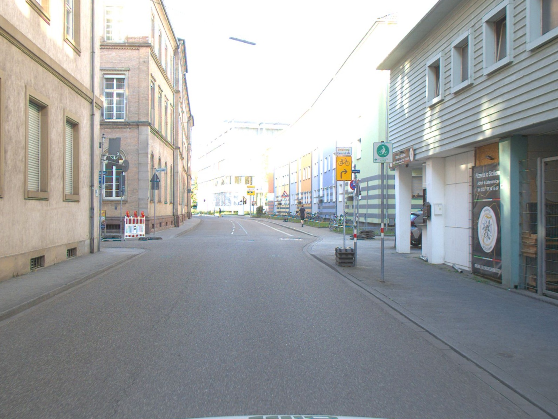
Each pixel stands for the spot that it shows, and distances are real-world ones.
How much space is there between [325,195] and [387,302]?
44.7 meters

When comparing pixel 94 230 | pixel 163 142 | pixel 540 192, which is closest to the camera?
pixel 540 192

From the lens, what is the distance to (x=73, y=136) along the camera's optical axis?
16.6 meters

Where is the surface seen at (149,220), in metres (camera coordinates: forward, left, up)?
(31.31, 7.22, -0.58)

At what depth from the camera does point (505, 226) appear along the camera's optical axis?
39.7ft

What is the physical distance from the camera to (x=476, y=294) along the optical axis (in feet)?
37.0

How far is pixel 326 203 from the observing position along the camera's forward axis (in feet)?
175

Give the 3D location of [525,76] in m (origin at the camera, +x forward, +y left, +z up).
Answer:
(10.73, -4.64, 2.38)

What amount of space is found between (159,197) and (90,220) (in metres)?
19.1

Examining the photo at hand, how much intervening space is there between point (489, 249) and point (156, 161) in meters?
24.8

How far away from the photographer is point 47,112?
13.7 meters

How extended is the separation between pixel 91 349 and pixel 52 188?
8265 millimetres

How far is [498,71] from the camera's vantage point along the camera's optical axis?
11.6 metres

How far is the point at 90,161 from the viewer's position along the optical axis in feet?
59.1

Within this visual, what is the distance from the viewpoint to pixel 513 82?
11211mm

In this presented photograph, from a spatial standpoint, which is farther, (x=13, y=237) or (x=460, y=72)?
(x=460, y=72)

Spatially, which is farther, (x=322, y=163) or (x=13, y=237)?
(x=322, y=163)

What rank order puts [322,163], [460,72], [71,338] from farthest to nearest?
[322,163]
[460,72]
[71,338]

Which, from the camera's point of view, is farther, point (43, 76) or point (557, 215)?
point (43, 76)

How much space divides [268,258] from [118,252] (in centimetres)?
611

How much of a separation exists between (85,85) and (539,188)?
1314 cm

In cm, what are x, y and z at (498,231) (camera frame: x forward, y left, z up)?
(1272, -491, -46)

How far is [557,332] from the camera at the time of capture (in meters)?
7.92
